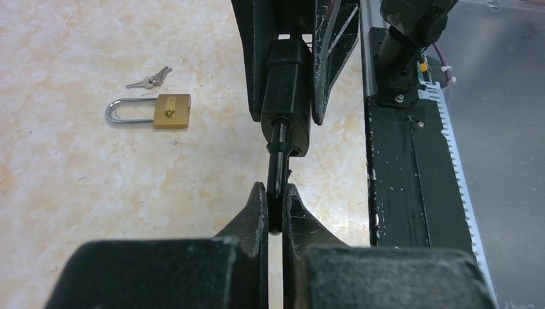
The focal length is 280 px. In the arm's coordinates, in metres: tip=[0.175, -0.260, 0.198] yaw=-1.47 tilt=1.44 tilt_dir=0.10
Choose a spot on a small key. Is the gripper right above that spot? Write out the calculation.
Small key: at (148, 83)
Going straight down, the gripper lands at: (277, 190)
Error right in the image ≈ -0.196 m
Error up in the image ≈ 0.255 m
Image right, in the arm's axes = (cos(yaw), sin(yaw)) = (cos(-1.47), sin(-1.47)) = (0.101, -0.995)
Image up, in the arm's axes = (-sin(yaw), cos(yaw)) = (0.995, 0.101)
Move = error right × image right + error up × image up = -0.196 × (0.101, -0.995) + 0.255 × (0.995, 0.101) = (0.234, 0.221) m
Goal = tip + move = (0.175, -0.260) + (0.234, 0.221) = (0.409, -0.039) m
Length of the move = √(0.234² + 0.221²) = 0.322 m
Lined up (within 0.02 m)? 0.322 ≥ 0.02, so no
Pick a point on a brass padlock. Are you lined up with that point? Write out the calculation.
Brass padlock: at (173, 104)
Going straight down, the gripper lands at: (277, 190)
Error right in the image ≈ -0.146 m
Error up in the image ≈ 0.207 m
Image right, in the arm's axes = (cos(yaw), sin(yaw)) = (cos(-1.47), sin(-1.47)) = (0.101, -0.995)
Image up, in the arm's axes = (-sin(yaw), cos(yaw)) = (0.995, 0.101)
Move = error right × image right + error up × image up = -0.146 × (0.101, -0.995) + 0.207 × (0.995, 0.101) = (0.191, 0.166) m
Goal = tip + move = (0.175, -0.260) + (0.191, 0.166) = (0.366, -0.094) m
Length of the move = √(0.191² + 0.166²) = 0.253 m
Lined up (within 0.02 m)? 0.253 ≥ 0.02, so no
